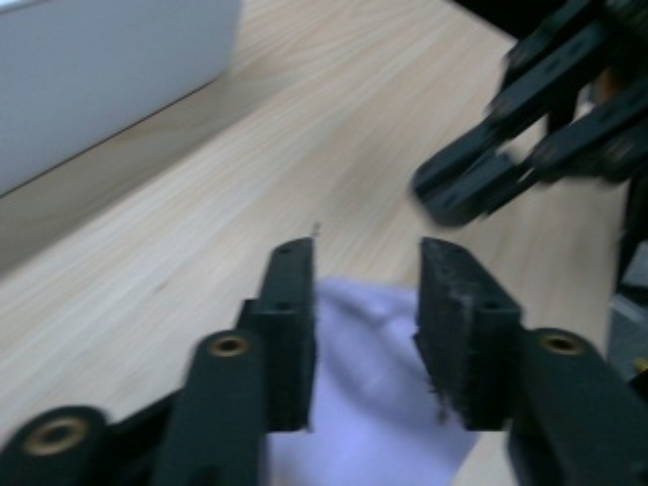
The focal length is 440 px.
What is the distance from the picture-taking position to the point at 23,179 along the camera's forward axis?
179mm

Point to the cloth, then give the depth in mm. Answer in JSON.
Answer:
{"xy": [369, 403], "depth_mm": 176}

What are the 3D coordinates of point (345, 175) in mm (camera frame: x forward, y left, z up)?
(248, -12, 38)

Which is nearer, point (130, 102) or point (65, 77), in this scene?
point (65, 77)

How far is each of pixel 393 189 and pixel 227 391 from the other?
207 millimetres

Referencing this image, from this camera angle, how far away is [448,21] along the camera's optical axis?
417 mm

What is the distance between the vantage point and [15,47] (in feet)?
0.447

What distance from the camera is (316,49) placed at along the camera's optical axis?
0.316m

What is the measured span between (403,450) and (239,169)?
151 mm

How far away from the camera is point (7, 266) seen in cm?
16.4

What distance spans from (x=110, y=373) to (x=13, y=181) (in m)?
0.088

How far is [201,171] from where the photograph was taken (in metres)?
0.218

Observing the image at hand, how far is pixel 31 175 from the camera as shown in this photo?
0.182 metres

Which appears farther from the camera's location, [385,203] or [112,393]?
[385,203]

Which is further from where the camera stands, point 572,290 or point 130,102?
point 572,290

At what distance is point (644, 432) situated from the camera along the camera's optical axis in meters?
0.052

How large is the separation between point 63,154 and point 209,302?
0.297 ft

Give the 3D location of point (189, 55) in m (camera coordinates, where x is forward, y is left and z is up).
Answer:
(0.218, 0.066, 0.093)
